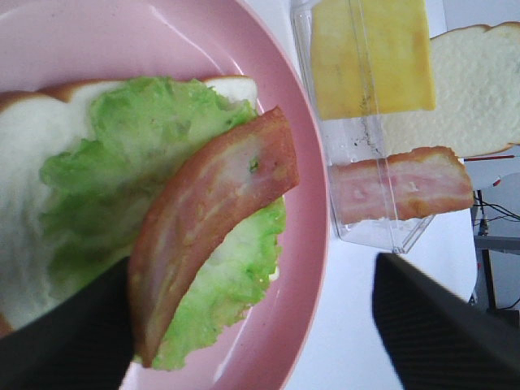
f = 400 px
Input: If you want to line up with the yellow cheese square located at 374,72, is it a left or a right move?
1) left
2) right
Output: 2) right
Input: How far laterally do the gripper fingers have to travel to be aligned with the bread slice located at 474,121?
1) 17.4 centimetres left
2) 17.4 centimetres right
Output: 2) 17.4 centimetres right
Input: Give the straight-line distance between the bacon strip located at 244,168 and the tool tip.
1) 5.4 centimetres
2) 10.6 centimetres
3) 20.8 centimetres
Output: 1) 5.4 centimetres
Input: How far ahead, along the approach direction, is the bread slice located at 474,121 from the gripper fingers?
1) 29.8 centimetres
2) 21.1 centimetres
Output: 2) 21.1 centimetres
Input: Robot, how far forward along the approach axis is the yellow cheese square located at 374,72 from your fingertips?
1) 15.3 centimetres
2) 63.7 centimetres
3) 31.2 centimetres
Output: 1) 15.3 centimetres
